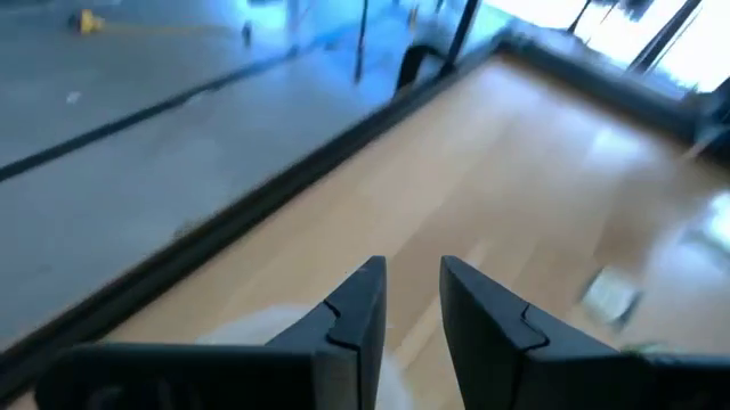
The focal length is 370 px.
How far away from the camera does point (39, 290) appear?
41.10 inches

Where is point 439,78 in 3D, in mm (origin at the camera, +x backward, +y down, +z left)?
(-494, -176, -95)

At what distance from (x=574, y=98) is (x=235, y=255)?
0.535m

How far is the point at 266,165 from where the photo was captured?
153.8cm

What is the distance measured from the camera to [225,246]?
0.936 ft

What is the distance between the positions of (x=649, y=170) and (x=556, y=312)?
0.293 meters

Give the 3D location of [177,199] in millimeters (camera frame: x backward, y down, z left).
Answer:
(-1344, -34, 698)

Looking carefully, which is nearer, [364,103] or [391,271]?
[391,271]

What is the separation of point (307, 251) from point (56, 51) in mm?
2244

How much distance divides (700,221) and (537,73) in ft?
1.008

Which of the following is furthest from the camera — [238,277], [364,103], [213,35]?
[213,35]

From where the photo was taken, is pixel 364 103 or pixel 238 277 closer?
pixel 238 277

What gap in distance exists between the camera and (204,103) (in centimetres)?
173.6

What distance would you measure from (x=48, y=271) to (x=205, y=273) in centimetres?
117.3

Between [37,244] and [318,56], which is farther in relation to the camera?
[318,56]

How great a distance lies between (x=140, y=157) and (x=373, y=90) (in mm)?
1218

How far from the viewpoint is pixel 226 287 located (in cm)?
26.5

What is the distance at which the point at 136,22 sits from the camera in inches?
82.15

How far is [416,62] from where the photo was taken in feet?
1.701

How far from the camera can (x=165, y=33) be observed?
2067 mm

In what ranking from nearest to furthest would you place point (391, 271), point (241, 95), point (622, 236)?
1. point (391, 271)
2. point (622, 236)
3. point (241, 95)

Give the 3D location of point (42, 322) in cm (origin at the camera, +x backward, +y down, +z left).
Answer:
(-21.5, 6.7, 19.2)

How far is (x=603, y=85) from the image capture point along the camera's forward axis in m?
0.561
